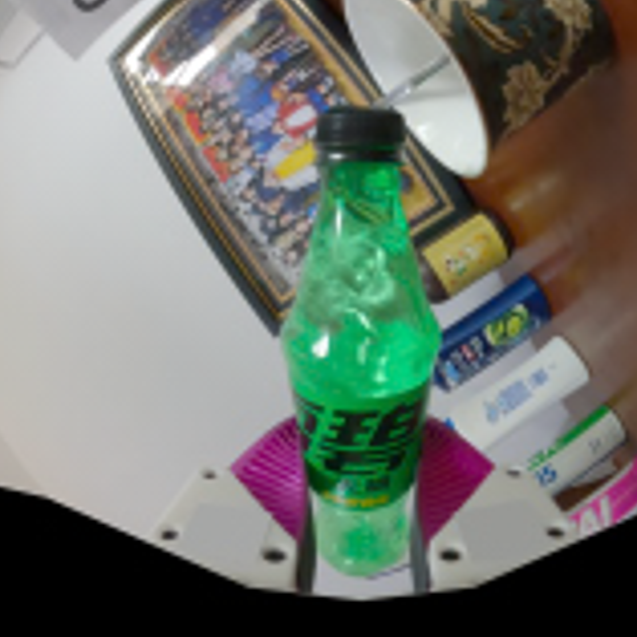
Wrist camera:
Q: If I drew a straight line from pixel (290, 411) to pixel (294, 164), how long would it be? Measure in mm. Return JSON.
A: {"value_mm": 440}
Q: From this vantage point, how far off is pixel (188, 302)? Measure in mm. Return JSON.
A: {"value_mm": 618}
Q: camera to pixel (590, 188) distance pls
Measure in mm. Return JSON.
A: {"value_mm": 167}
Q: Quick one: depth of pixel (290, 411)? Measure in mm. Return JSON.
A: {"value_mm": 664}
